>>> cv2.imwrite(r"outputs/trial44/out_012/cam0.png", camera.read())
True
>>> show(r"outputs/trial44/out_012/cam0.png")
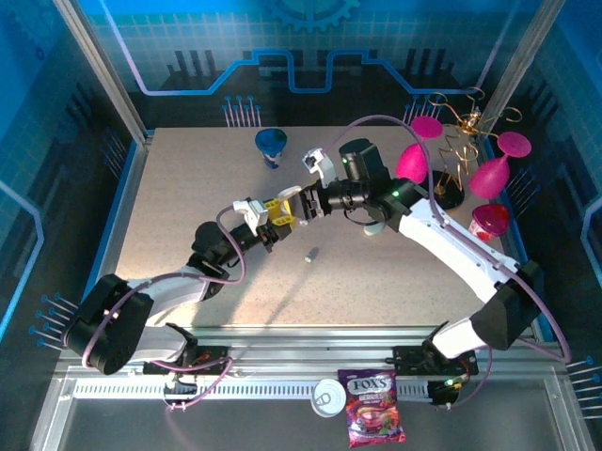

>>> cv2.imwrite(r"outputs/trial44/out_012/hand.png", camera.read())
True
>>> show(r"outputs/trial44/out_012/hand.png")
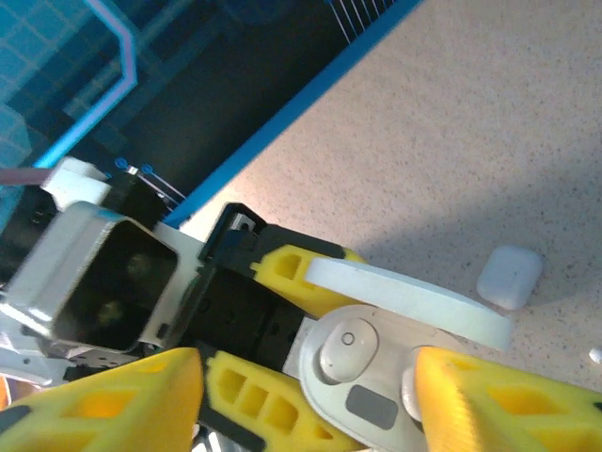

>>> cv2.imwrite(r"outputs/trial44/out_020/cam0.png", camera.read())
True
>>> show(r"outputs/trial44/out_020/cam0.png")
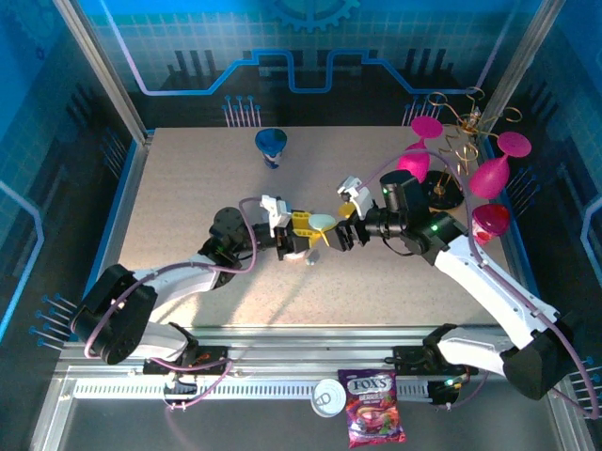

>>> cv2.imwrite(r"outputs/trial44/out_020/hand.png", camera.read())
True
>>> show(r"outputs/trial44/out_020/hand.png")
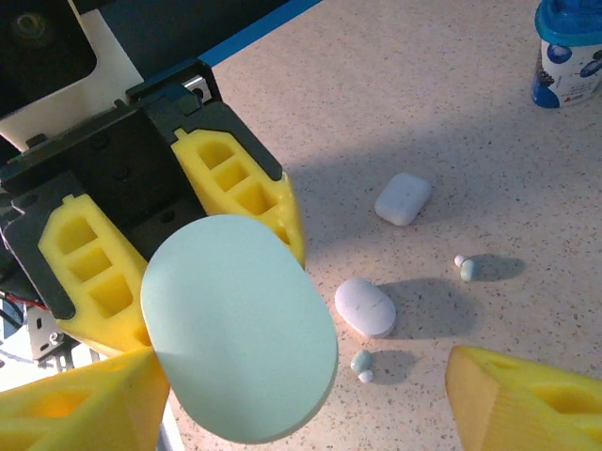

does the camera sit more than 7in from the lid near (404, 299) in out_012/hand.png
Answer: No.
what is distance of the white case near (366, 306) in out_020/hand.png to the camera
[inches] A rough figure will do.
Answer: The z-distance from the camera to the white case near (366, 306) in out_020/hand.png is 13in.
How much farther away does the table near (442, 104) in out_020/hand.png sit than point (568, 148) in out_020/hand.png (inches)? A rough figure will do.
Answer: The distance from the camera to the table near (442, 104) in out_020/hand.png exceeds that to point (568, 148) in out_020/hand.png by 3in.
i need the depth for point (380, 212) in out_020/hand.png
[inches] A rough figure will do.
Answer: In camera coordinates, point (380, 212) in out_020/hand.png has a depth of 15in.
